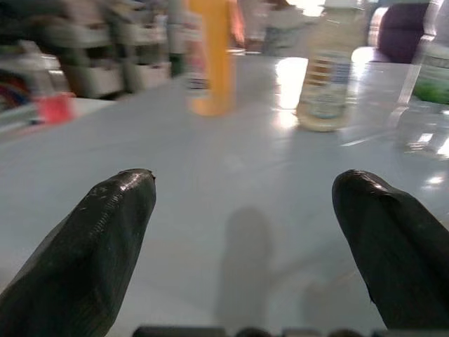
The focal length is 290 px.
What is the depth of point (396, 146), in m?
0.30
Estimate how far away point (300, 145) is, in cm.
30.5
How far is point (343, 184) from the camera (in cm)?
9.4
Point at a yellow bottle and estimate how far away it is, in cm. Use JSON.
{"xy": [208, 57], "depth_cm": 33.2}
